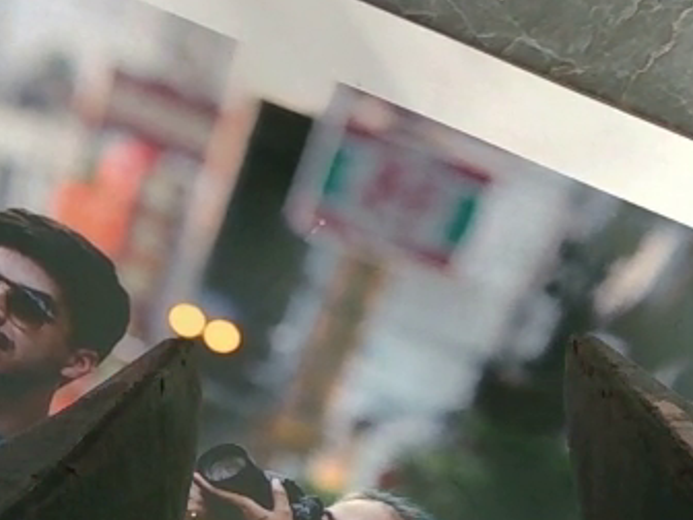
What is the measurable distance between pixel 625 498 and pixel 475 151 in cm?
8.9

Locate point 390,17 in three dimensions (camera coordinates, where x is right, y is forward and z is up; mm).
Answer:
(9, 173, 47)

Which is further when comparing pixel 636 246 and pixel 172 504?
pixel 636 246

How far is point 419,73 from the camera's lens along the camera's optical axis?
0.580ft

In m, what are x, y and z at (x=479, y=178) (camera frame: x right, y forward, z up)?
(0.028, 0.185, 0.017)

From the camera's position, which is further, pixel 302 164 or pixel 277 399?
pixel 277 399

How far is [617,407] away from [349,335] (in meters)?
0.097

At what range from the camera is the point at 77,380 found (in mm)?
218

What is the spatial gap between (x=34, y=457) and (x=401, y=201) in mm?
109

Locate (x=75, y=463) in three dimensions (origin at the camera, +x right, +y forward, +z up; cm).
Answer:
(-2.8, 9.4, -2.1)

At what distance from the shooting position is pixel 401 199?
18.9 centimetres

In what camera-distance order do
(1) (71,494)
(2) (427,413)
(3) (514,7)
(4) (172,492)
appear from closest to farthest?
(1) (71,494)
(4) (172,492)
(3) (514,7)
(2) (427,413)

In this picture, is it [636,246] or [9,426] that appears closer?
[636,246]

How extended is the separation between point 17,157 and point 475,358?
11.0 cm

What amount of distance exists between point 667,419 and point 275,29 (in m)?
0.111

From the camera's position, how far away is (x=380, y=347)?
20.4 centimetres

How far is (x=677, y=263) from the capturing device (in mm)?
186

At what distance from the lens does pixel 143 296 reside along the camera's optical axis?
0.676 feet

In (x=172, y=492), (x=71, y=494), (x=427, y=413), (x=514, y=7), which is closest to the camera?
(x=71, y=494)

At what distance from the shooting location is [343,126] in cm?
18.4

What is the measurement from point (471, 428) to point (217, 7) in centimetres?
11.0

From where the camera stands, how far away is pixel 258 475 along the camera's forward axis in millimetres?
223

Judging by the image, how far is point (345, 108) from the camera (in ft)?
0.597
